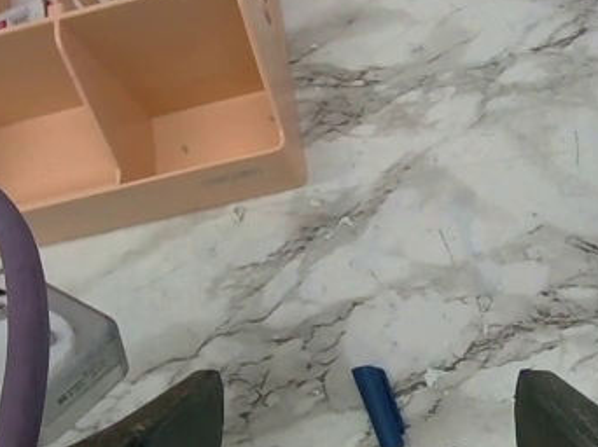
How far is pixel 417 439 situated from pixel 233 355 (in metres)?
0.100

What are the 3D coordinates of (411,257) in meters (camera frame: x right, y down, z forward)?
(0.056, 0.017, 0.338)

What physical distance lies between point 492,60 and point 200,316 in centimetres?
20.3

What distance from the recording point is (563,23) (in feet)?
1.188

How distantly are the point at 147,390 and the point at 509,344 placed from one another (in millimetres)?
180

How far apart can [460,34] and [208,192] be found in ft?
0.522

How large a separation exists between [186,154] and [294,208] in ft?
0.228

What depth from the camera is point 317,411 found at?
32.4 cm

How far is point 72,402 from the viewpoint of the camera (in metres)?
0.218

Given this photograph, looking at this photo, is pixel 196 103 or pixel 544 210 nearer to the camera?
pixel 544 210

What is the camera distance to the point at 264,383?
13.22 inches

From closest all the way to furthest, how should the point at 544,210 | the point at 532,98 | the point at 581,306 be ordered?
the point at 581,306 < the point at 544,210 < the point at 532,98

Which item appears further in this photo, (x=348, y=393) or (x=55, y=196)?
(x=55, y=196)

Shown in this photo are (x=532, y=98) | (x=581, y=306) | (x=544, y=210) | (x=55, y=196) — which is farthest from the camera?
(x=55, y=196)

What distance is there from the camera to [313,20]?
0.403 metres

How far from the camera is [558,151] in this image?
338 millimetres

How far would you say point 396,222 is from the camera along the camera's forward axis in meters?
0.347

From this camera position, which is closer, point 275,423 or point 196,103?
point 275,423

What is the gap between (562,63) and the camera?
0.354 meters

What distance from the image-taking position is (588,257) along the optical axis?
315 millimetres

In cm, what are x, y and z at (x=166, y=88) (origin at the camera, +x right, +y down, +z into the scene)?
(-6.7, -6.9, 38.1)

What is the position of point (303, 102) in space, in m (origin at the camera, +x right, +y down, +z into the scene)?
(0.004, -0.065, 0.386)

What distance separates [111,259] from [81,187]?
4.0 centimetres
